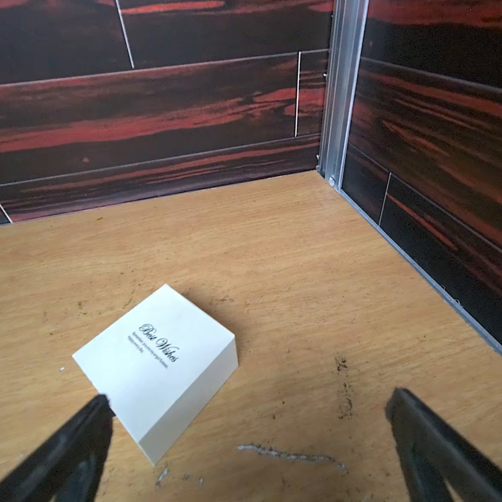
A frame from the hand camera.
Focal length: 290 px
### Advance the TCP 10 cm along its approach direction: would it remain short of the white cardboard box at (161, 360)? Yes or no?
No

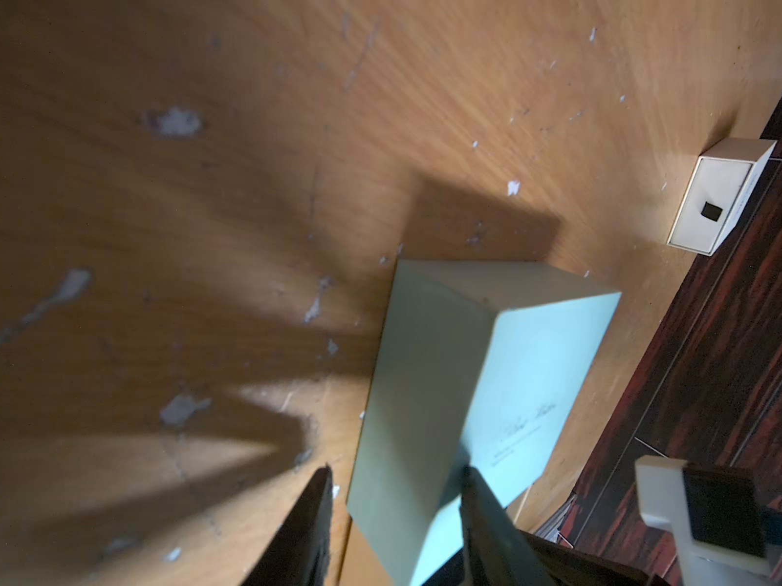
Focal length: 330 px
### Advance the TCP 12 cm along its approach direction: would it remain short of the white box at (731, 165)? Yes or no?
Yes

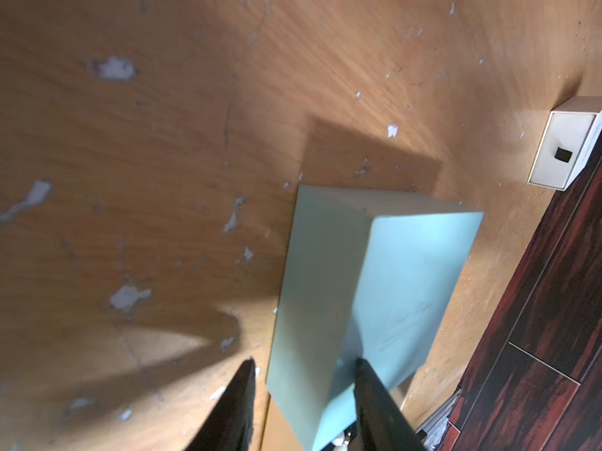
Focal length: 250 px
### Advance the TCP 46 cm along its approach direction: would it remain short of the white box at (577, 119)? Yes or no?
No

